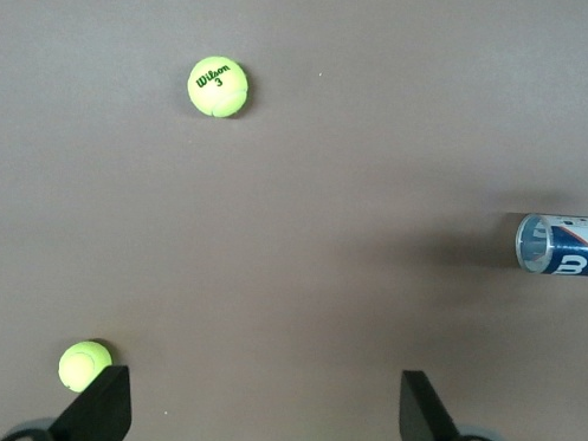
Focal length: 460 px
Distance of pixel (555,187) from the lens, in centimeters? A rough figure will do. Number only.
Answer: 59
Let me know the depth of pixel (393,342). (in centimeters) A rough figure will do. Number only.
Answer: 65
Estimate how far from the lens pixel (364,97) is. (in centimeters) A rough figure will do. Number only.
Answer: 57
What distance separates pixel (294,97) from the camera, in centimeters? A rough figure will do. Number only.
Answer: 57
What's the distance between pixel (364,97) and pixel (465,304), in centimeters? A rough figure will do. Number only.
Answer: 31
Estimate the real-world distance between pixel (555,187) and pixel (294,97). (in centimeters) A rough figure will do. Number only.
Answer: 36
